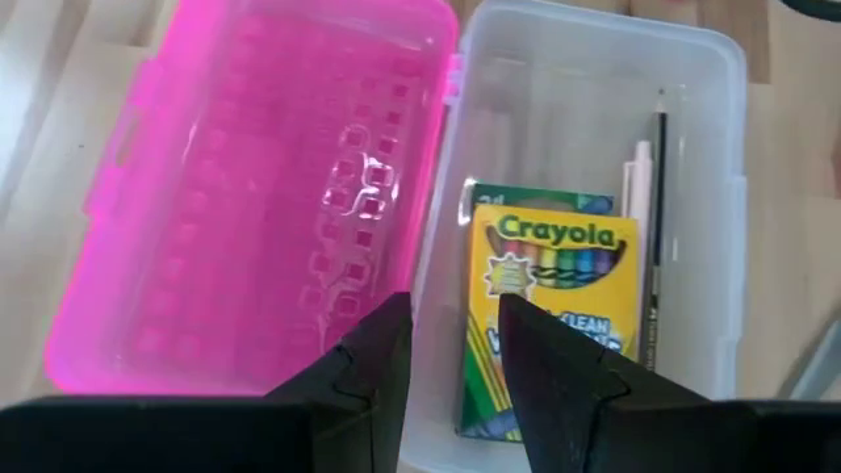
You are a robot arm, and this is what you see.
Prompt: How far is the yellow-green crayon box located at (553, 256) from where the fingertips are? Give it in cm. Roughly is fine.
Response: 8 cm

